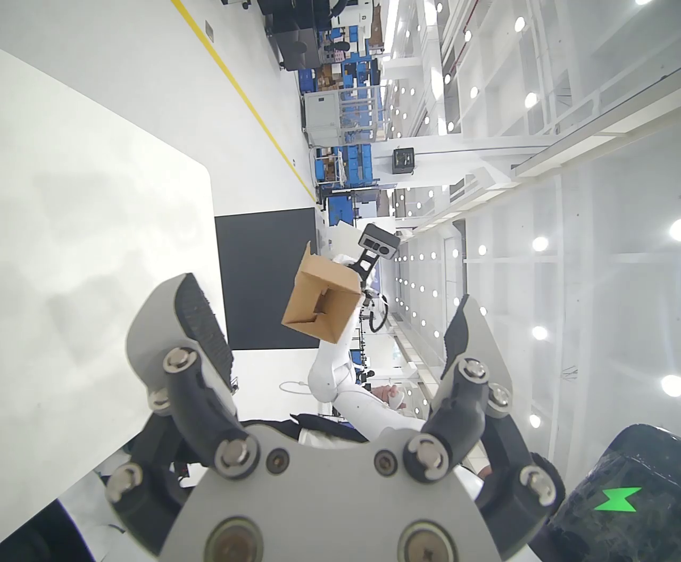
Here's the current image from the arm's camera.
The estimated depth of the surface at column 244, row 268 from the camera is 134 centimetres.
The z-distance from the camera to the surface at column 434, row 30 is 508 centimetres.
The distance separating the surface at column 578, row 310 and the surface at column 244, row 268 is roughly 470 centimetres.
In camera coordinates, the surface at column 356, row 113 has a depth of 538 centimetres.
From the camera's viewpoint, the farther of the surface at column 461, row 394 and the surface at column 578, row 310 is the surface at column 578, row 310.
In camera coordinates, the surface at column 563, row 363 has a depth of 377 centimetres.
